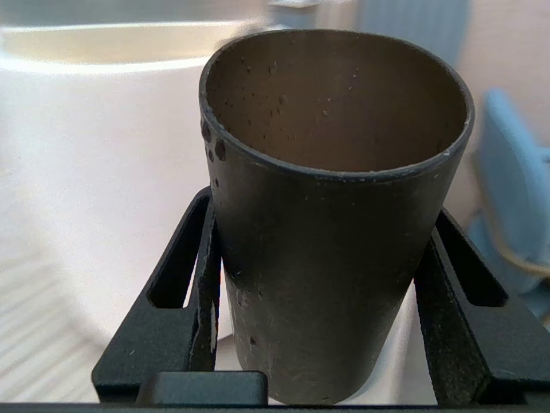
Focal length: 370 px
* **point (x=419, y=70) depth:** 0.101 m
* **point (x=76, y=210) depth:** 0.264 m
* **point (x=10, y=311) depth:** 0.388 m
* **point (x=11, y=237) depth:** 0.490 m
* **point (x=20, y=331) depth:** 0.365 m
* **point (x=445, y=163) depth:** 0.070 m
* **distance camera to point (x=269, y=92):** 0.113 m
